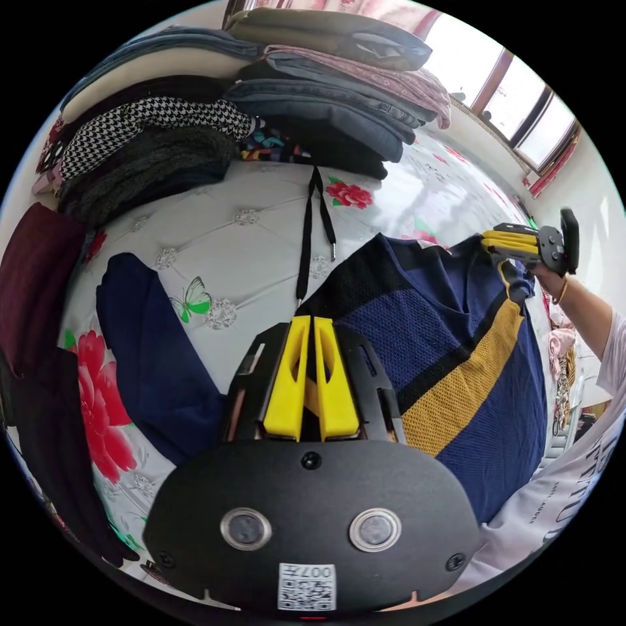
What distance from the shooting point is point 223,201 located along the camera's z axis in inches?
8.71

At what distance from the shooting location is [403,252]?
235mm

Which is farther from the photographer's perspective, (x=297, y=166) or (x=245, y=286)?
(x=297, y=166)

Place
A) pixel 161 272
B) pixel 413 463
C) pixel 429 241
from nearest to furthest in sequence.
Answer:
pixel 413 463
pixel 161 272
pixel 429 241

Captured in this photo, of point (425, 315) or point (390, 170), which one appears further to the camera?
point (390, 170)

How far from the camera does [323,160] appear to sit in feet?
0.898

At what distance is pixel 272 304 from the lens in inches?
7.34

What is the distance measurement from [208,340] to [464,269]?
15.51 inches

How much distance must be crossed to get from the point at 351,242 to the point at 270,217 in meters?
0.114

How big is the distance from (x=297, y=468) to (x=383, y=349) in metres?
0.162

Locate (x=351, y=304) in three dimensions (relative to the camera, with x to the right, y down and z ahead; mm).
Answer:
(39, -15, 196)

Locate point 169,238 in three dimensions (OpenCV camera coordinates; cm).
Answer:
(-19.9, -11.0, 18.9)

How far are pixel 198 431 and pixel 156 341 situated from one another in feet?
0.320

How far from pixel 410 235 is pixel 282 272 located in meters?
0.219

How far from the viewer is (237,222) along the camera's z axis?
212 mm

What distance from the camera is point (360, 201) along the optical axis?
26.6cm

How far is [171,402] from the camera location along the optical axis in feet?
0.416

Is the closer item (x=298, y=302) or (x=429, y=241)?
(x=298, y=302)

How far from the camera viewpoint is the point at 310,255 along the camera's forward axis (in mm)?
213

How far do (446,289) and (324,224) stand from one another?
0.195 meters

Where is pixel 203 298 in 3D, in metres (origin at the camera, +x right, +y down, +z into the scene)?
(-0.120, -0.021, 0.175)

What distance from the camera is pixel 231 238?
0.203m

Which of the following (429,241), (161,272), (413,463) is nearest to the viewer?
(413,463)
